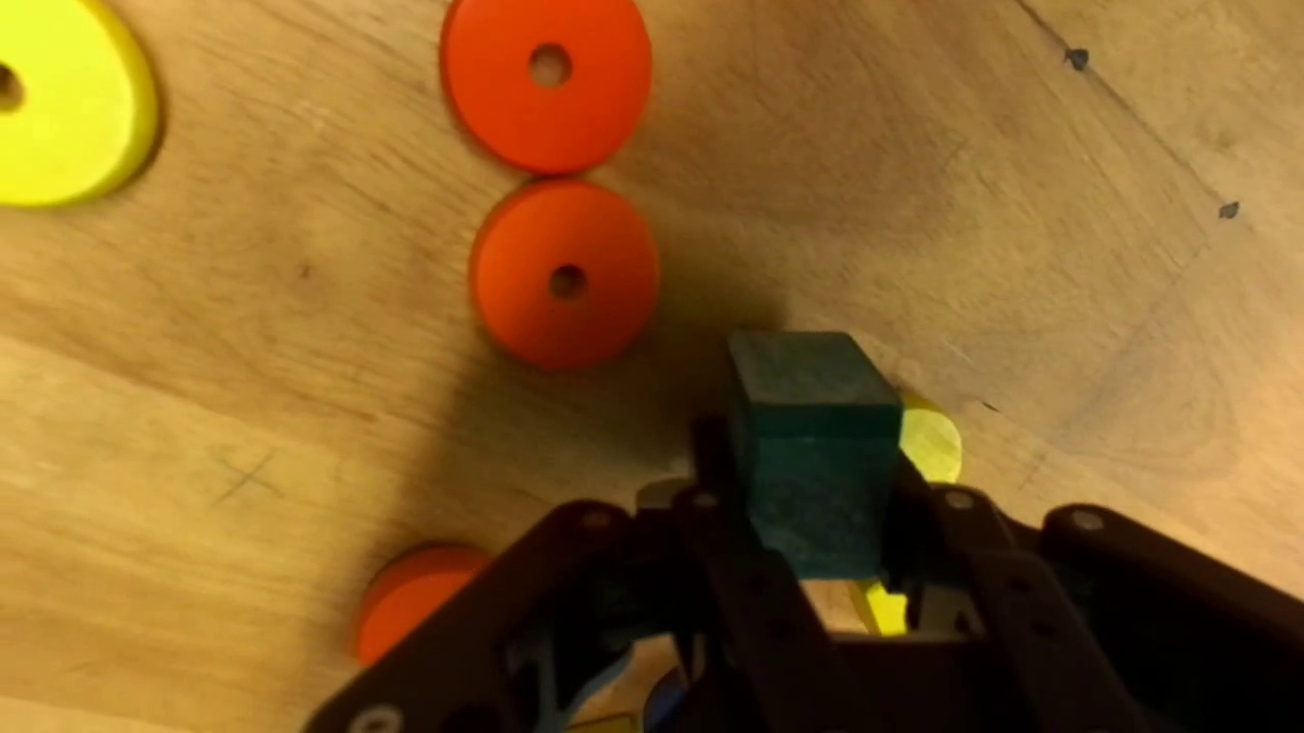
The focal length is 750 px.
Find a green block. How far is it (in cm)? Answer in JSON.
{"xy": [817, 408], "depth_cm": 13.2}
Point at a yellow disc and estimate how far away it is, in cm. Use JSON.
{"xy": [78, 98], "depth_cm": 11.3}
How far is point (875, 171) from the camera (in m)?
0.16
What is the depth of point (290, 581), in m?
0.16
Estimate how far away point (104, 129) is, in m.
0.12
